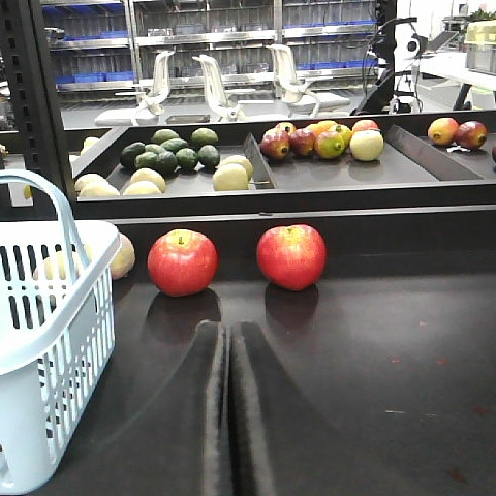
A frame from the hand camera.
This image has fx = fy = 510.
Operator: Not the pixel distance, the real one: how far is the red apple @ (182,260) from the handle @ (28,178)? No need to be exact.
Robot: 30 cm
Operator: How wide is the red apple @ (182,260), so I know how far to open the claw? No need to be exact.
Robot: 10 cm
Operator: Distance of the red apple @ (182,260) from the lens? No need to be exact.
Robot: 68 cm
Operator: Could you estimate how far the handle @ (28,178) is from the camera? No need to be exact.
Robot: 41 cm
